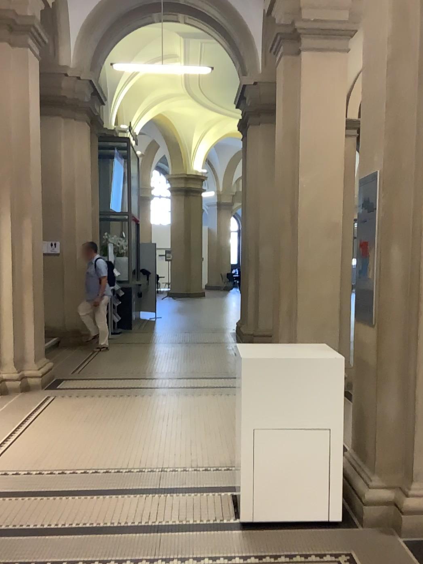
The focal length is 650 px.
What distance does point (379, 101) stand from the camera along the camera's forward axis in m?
3.76

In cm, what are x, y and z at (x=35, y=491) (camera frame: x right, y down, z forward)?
(-115, 137, 425)

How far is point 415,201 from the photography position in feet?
11.8

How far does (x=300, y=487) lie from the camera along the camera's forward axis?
12.1ft

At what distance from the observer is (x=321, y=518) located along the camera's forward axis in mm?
3652

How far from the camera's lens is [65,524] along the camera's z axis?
3743mm

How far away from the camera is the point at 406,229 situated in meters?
3.64

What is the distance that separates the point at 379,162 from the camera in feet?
12.3

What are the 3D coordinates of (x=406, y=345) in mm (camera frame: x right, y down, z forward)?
(1119, 360, 3660)

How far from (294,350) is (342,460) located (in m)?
0.87

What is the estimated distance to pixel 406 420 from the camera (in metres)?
3.68

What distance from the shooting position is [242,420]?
3.70 meters

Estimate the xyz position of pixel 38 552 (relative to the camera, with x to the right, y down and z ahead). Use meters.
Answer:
(-0.91, 1.42, 3.39)
